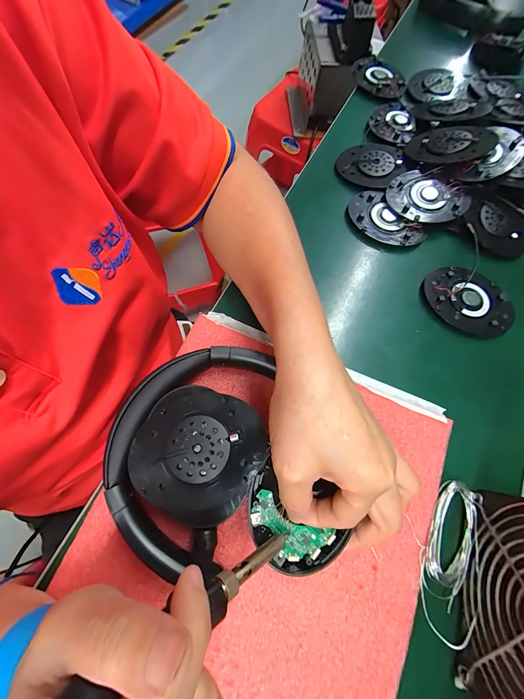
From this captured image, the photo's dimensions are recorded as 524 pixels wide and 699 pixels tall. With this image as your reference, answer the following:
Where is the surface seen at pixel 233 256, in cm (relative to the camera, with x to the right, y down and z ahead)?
(-2.4, -7.8, 23.5)

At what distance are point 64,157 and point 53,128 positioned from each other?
0.012m

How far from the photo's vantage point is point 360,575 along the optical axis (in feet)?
0.642

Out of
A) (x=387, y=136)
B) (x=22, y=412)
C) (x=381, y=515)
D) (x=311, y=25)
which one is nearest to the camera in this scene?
(x=381, y=515)

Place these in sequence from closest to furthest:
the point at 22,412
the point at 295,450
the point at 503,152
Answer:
the point at 295,450 → the point at 22,412 → the point at 503,152

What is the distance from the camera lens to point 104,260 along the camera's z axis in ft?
0.626

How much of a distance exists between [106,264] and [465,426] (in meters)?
0.310

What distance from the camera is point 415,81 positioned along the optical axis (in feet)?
1.261

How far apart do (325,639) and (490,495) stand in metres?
0.156

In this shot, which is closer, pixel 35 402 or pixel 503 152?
pixel 35 402

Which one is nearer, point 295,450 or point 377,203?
point 295,450

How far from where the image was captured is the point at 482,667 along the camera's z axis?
0.171m

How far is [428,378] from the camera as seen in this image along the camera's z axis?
0.827 feet

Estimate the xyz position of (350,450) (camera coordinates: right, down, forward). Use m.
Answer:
(0.046, 0.052, 0.146)

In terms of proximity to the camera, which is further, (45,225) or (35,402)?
(35,402)

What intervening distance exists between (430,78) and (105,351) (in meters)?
0.523

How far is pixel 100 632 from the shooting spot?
0.092 m

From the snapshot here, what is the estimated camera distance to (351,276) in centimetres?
28.6

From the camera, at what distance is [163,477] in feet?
0.590

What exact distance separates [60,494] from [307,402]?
0.321 m

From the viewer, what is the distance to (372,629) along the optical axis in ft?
0.610

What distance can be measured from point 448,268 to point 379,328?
96 millimetres

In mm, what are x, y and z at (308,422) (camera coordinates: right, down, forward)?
(24, 38, 148)
